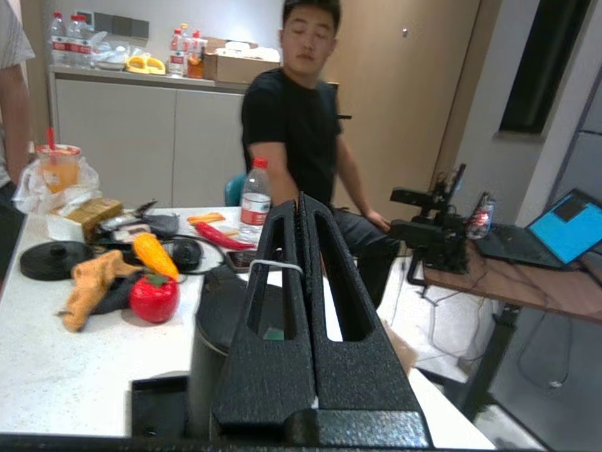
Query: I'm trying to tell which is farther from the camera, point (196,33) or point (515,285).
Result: point (196,33)
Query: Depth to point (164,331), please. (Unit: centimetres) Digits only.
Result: 62
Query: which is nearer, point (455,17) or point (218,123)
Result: point (218,123)
